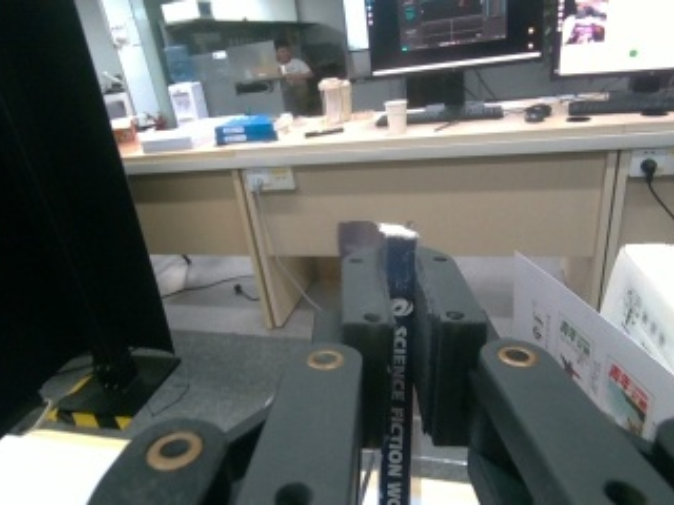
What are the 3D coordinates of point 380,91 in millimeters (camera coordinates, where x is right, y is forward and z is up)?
(197, 2080, 734)

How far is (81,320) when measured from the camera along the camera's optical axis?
1493 mm

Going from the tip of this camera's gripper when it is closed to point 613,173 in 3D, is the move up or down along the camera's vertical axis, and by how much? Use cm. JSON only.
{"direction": "up", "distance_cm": 22.8}

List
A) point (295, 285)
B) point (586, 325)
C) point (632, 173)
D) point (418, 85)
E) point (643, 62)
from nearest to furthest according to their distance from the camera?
point (586, 325), point (632, 173), point (643, 62), point (418, 85), point (295, 285)

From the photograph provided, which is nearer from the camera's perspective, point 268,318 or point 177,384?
point 177,384

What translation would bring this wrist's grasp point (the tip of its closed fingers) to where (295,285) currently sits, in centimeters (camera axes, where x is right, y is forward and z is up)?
(-18.1, 179.1, -12.8)

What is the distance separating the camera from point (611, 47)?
1.406 metres

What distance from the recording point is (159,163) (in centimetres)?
162.0

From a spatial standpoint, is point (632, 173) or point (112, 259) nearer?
point (632, 173)

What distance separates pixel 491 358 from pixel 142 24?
17.173 feet

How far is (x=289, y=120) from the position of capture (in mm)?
1766

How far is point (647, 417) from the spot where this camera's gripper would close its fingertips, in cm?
12.0

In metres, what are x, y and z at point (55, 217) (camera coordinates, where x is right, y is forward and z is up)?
(-0.809, 1.336, 0.100)

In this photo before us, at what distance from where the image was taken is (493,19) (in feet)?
4.960

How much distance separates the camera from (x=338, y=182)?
148.4cm

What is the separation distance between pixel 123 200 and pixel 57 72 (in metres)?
0.367

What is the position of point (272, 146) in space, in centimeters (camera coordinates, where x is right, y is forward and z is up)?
(-21.1, 151.4, 35.0)

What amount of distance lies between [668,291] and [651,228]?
1.360m

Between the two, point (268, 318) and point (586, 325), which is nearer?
point (586, 325)

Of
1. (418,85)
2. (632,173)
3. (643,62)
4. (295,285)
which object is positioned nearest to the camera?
(632,173)

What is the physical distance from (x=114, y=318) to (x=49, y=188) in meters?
0.465

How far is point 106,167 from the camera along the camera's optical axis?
1.316 metres

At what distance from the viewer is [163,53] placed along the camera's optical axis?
181.84 inches

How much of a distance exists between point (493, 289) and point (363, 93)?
1064 millimetres

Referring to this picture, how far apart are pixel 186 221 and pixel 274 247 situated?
1.152 ft

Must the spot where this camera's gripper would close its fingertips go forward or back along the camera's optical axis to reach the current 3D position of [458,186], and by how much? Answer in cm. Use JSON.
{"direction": "forward", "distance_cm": 127.0}

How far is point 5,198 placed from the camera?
134.4cm
